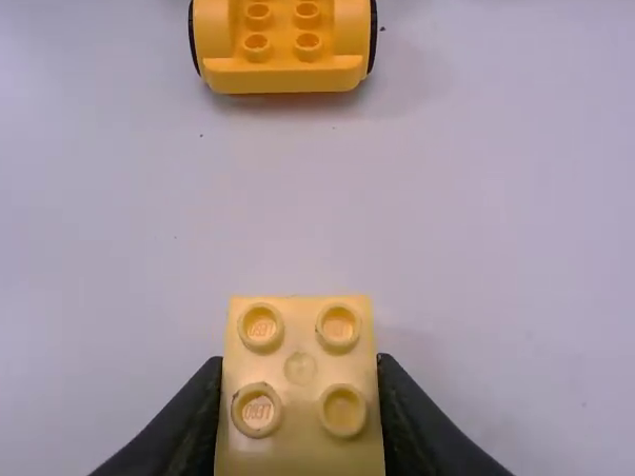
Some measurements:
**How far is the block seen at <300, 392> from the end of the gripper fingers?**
Distance is 1.3 cm.

